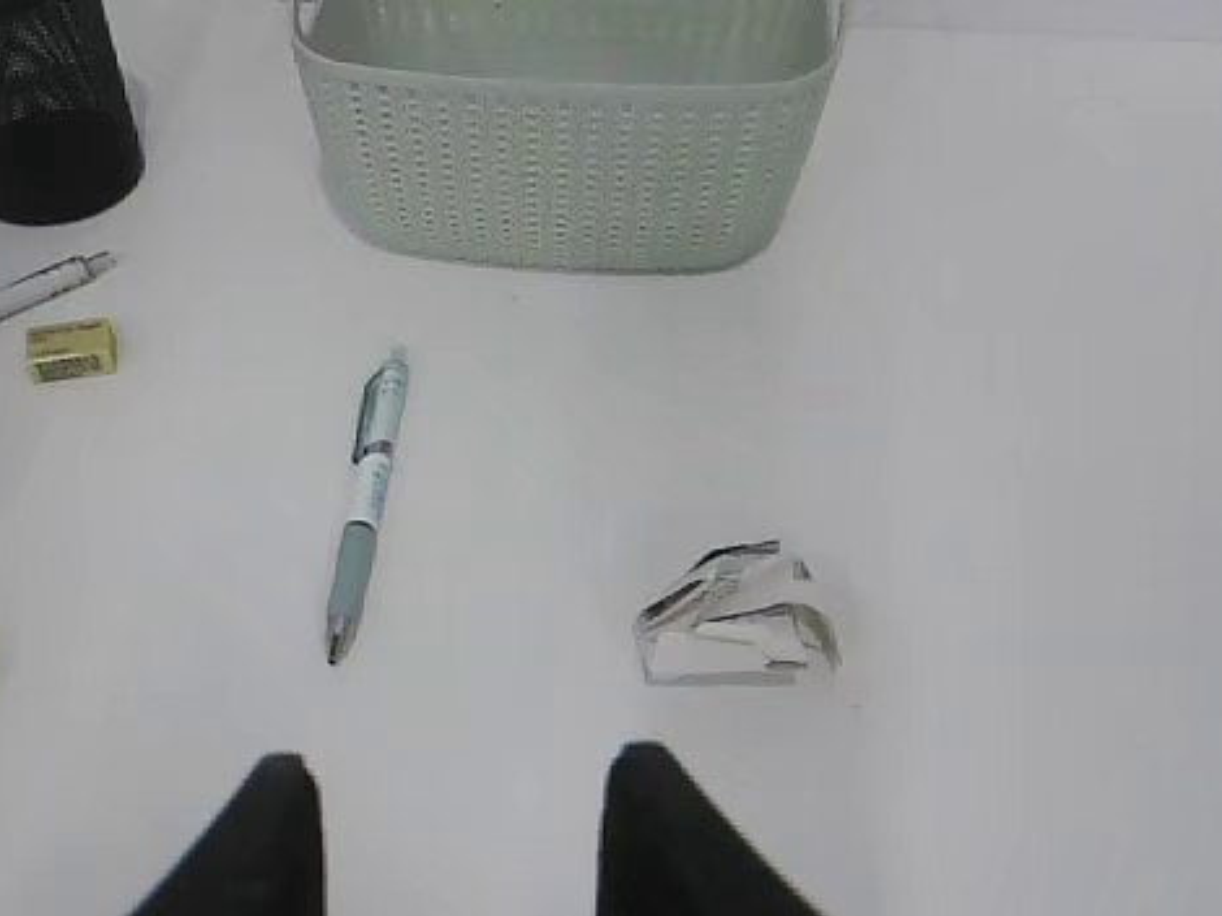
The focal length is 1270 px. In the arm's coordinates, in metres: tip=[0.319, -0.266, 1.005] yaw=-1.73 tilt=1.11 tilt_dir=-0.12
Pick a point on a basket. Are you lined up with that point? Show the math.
Basket: pixel (622, 136)
Where the gripper would land if it went straight down: below the picture
Error right in the picture: about 0.053 m
Error up in the picture: about 0.356 m
Picture right, in the arm's axes = (cos(yaw), sin(yaw)) = (cos(-1.73), sin(-1.73)) = (-0.159, -0.987)
Picture up, in the arm's axes = (-sin(yaw), cos(yaw)) = (0.987, -0.159)
Move = error right * picture right + error up * picture up = 0.053 * (-0.159, -0.987) + 0.356 * (0.987, -0.159) = (0.343, -0.109) m
Goal = tip + move = (0.319, -0.266) + (0.343, -0.109) = (0.662, -0.375) m
Length of the move = sqrt(0.343^2 + (-0.109)^2) = 0.360 m
Lined up (within 0.02 m)? 0.360 >= 0.02, so no
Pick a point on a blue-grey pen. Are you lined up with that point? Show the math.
Blue-grey pen: pixel (386, 391)
Where the gripper would land if it went straight down: below the picture
Error right in the picture: about -0.037 m
Error up in the picture: about 0.292 m
Picture right, in the arm's axes = (cos(yaw), sin(yaw)) = (cos(-1.73), sin(-1.73)) = (-0.159, -0.987)
Picture up, in the arm's axes = (-sin(yaw), cos(yaw)) = (0.987, -0.159)
Move = error right * picture right + error up * picture up = -0.037 * (-0.159, -0.987) + 0.292 * (0.987, -0.159) = (0.294, -0.010) m
Goal = tip + move = (0.319, -0.266) + (0.294, -0.010) = (0.613, -0.276) m
Length of the move = sqrt(0.294^2 + (-0.010)^2) = 0.294 m
Lined up (within 0.02 m)? 0.294 >= 0.02, so no
